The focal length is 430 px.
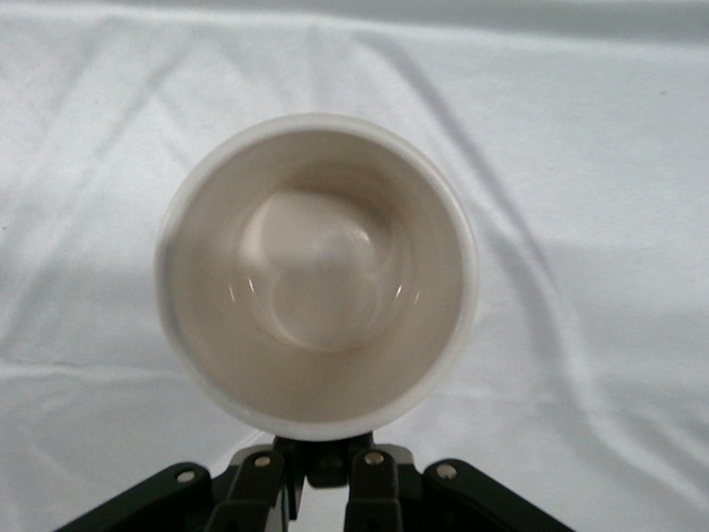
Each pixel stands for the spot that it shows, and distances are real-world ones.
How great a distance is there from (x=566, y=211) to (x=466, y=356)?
0.470ft

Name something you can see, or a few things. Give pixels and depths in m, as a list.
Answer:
- white mug (316, 278): 0.209 m
- cloth (586, 133): 0.340 m

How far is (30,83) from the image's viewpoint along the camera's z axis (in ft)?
1.246

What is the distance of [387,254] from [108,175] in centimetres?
30.3

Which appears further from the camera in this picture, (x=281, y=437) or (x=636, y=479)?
(x=636, y=479)

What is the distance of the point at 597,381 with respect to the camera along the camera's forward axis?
348 millimetres

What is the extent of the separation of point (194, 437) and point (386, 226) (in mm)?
296

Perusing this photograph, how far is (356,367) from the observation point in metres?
0.184

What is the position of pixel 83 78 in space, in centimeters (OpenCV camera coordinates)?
(-24.2, -16.8, 37.6)

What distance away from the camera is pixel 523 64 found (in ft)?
1.122

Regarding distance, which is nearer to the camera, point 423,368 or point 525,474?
point 423,368

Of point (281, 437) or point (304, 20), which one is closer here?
point (281, 437)

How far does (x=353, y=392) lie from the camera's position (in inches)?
6.30

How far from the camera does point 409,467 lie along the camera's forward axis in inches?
4.75

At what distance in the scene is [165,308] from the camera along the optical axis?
13.1cm

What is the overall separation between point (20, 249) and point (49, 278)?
0.038 meters

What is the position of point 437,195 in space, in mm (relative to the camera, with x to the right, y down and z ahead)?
(27, -24, 144)

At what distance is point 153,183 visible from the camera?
375 mm
